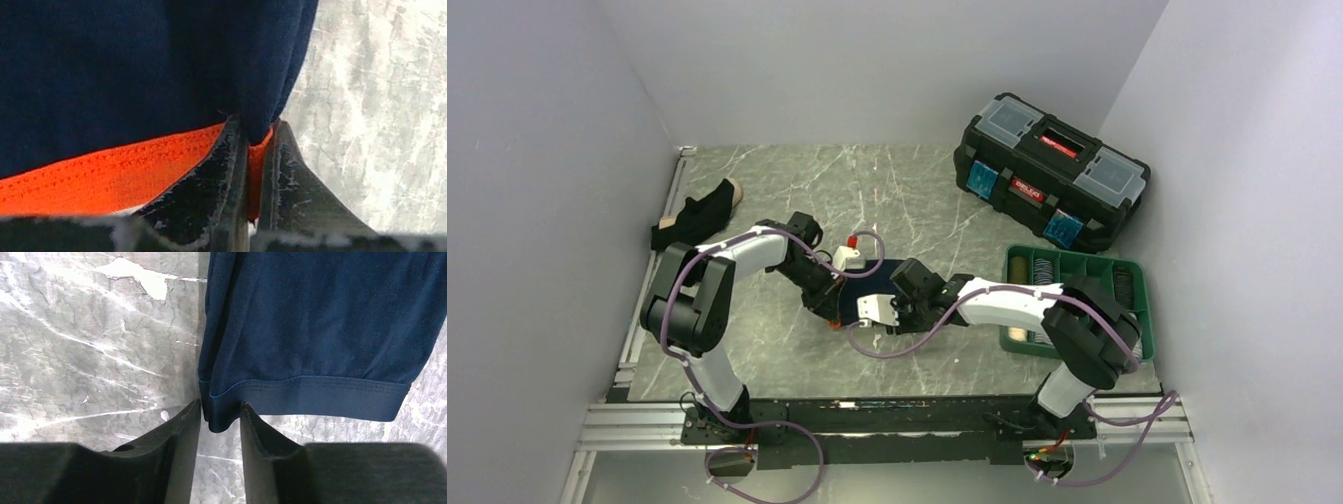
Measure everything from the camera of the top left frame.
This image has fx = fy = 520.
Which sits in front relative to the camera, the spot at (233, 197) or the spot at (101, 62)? the spot at (233, 197)
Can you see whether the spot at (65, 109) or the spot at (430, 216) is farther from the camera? the spot at (430, 216)
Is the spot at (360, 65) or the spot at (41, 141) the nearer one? the spot at (41, 141)
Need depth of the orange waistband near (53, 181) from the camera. 15.5 cm
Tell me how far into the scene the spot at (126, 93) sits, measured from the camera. 15.6 cm
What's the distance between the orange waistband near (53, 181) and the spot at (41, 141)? 1.2 cm
